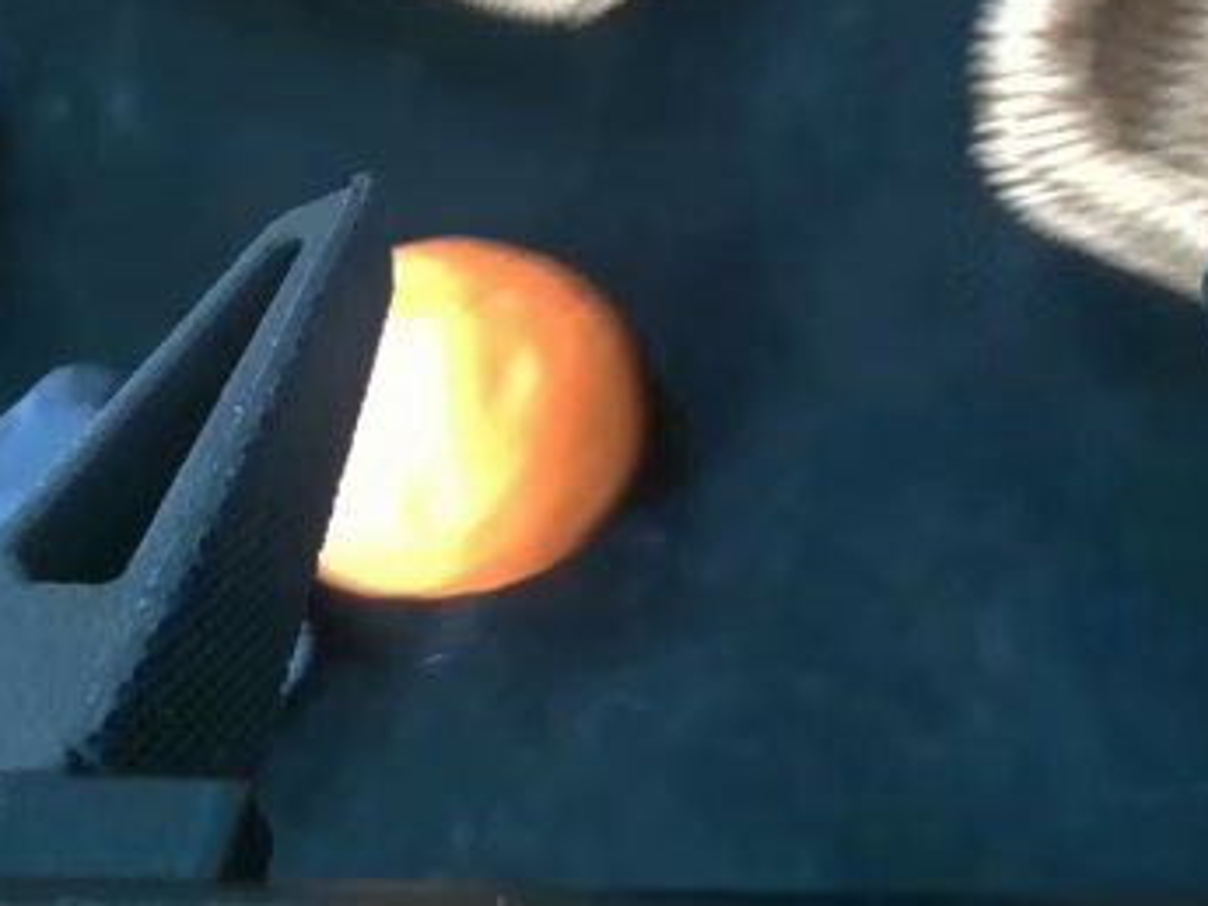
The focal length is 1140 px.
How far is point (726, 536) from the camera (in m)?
0.255
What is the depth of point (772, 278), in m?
0.253
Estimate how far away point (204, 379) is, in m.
0.094
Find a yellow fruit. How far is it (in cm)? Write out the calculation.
Pixel: (498, 432)
Edge pixels: (458, 591), (540, 255)
Span in pixels = √((540 - 458)² + (591 - 255)²) = 346 px
Real span ≈ 6.6 cm
Depth = focal length × real span / span in pixels = 1140 × 6.6 / 346 = 21.7 cm
